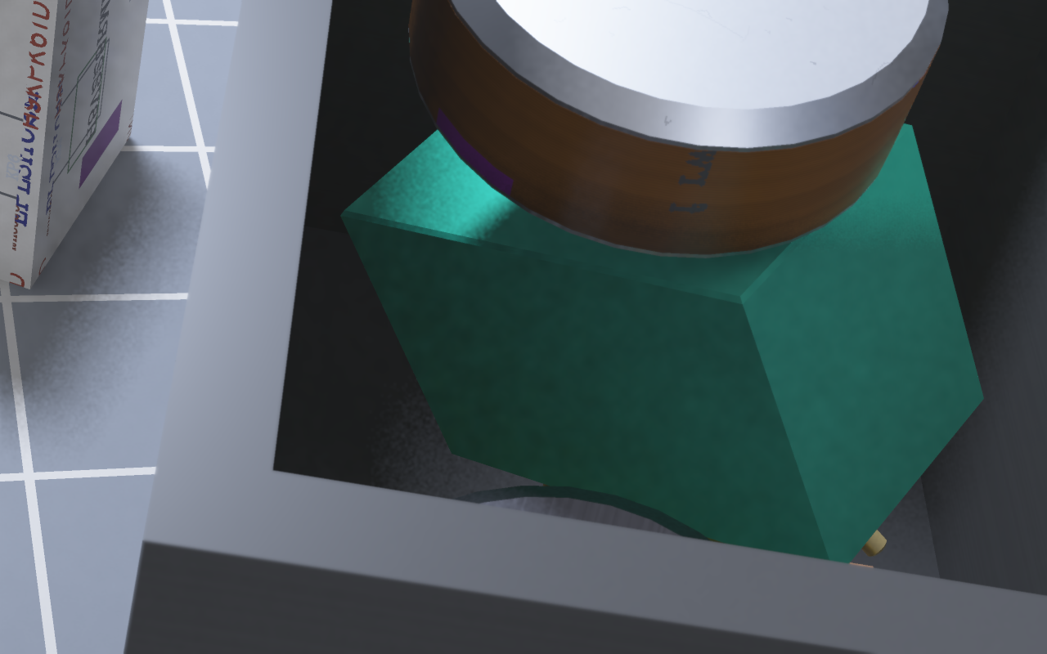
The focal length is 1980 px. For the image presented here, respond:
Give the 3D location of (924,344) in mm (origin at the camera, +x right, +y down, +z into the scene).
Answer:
(73, 3, 359)

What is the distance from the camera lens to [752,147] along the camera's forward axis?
0.963 feet

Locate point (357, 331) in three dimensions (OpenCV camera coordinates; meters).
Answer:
(-0.042, 0.001, 0.501)

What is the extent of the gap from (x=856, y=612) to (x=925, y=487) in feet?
1.11

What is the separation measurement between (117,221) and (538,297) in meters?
0.19

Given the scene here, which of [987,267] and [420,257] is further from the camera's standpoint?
[987,267]

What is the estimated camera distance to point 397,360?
497 mm

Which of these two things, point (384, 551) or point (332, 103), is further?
point (332, 103)

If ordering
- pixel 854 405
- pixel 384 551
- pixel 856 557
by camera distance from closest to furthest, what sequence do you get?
pixel 384 551 < pixel 854 405 < pixel 856 557

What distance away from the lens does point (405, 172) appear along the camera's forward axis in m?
0.39

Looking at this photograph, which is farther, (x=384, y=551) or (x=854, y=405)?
(x=854, y=405)

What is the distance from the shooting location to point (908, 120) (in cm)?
49.9

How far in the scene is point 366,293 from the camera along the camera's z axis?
51.2 centimetres

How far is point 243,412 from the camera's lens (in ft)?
0.58

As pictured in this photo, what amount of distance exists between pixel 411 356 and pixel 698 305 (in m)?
0.09

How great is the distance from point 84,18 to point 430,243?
0.426 feet

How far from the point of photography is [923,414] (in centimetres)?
36.3

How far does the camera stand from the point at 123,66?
1.652 ft

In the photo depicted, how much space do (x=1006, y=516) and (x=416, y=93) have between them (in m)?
0.17

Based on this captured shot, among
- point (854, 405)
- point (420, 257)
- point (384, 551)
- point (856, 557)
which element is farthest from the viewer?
point (856, 557)

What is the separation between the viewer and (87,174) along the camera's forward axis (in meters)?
0.50

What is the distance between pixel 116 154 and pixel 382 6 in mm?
96

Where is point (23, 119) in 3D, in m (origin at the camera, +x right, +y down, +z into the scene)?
(-0.114, -0.047, 0.452)
